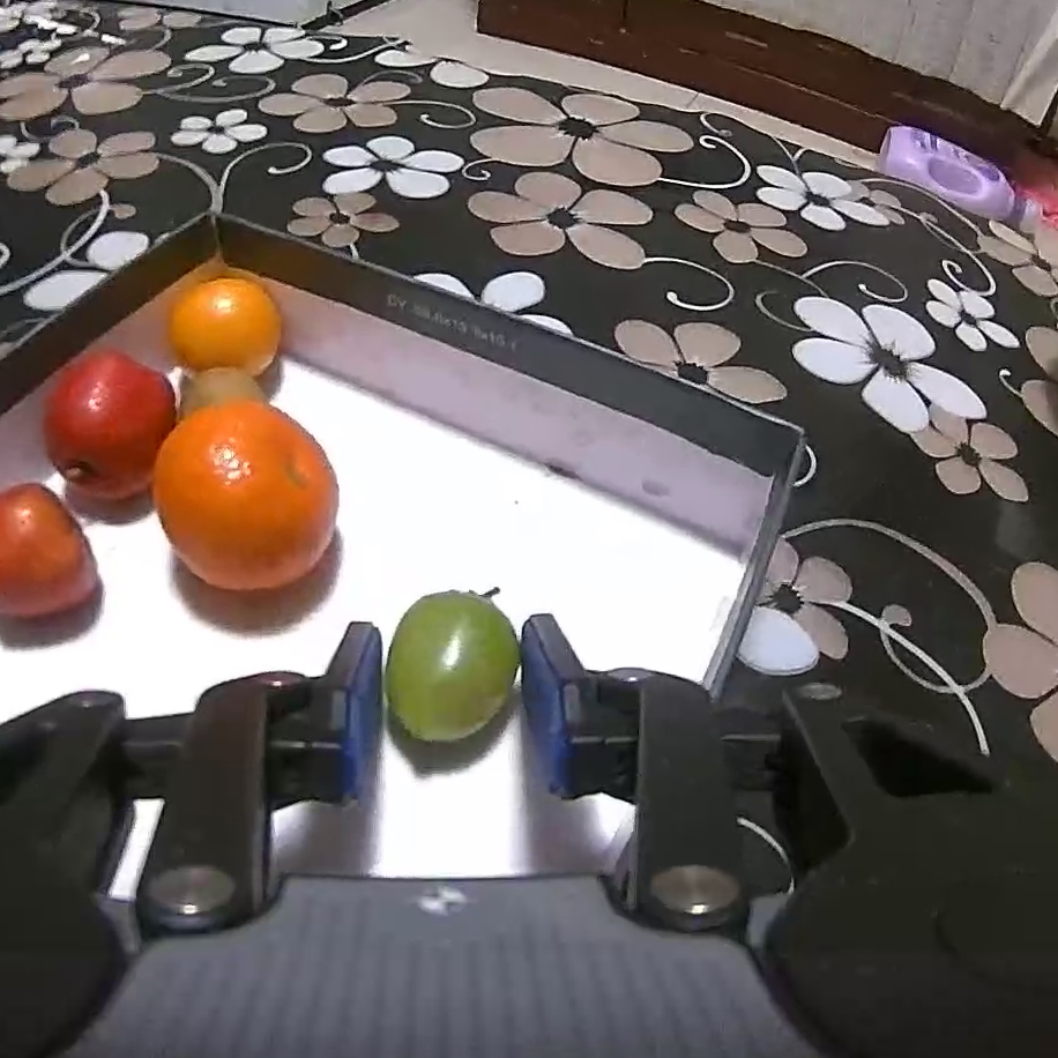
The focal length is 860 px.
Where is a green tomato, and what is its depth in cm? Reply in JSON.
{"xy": [453, 665], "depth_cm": 14.0}
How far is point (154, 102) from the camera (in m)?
0.389
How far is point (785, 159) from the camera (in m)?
0.382
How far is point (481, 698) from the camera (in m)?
0.141
